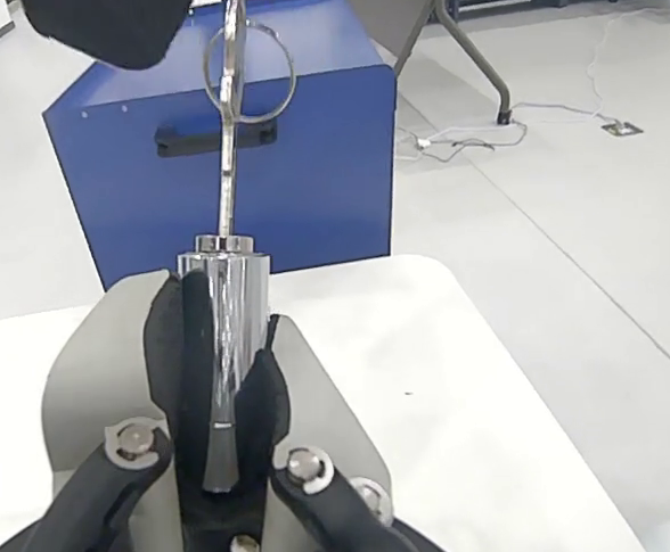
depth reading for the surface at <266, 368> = 10.4 centimetres
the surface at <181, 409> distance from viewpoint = 10.1 centimetres
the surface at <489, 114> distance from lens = 273.4 centimetres
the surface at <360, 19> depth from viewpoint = 303.0 centimetres
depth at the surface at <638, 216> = 194.4 centimetres
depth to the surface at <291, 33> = 84.1 centimetres
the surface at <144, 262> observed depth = 71.5 centimetres
